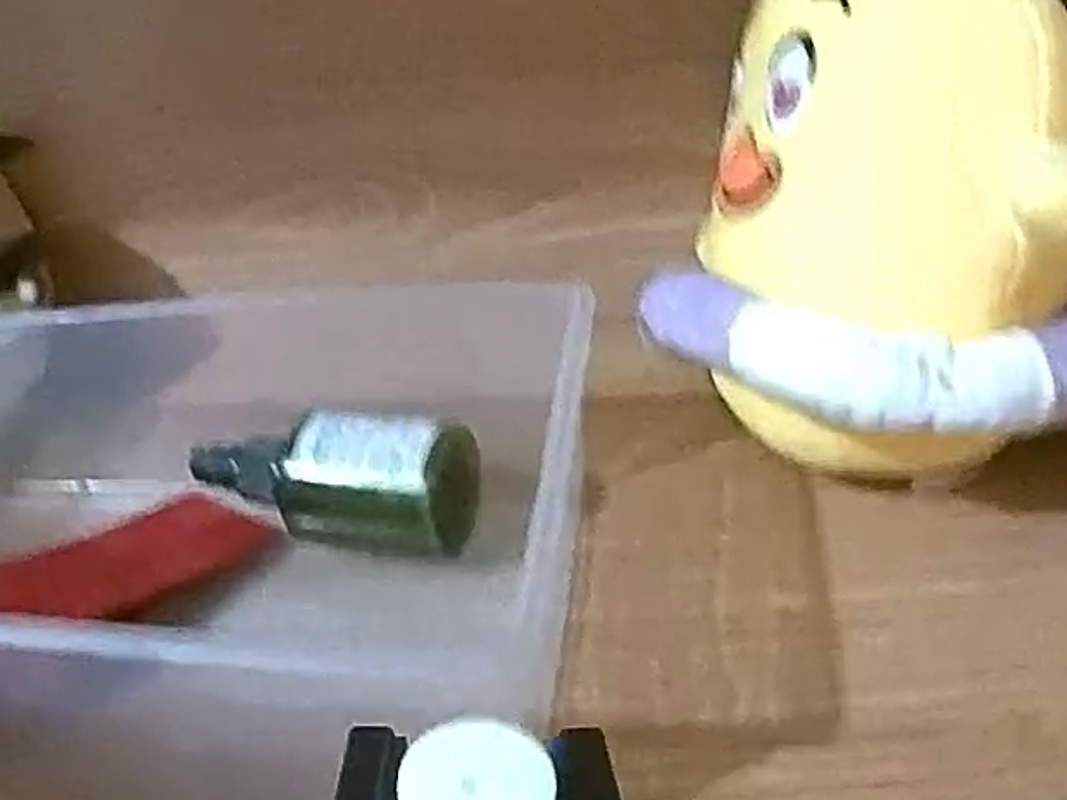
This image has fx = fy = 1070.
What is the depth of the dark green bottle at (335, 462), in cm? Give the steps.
Actual span ≈ 4.1 cm
Edge pixels: (330, 543), (339, 411)
Apparent span = sqrt((339 - 330)^2 + (543 - 411)^2) = 132 px
Depth = focal length * actual span / apparent span = 1070 * 4.1 / 132 = 33.2 cm
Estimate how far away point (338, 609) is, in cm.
32.1
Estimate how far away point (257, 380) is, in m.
0.355
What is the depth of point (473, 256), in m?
0.446
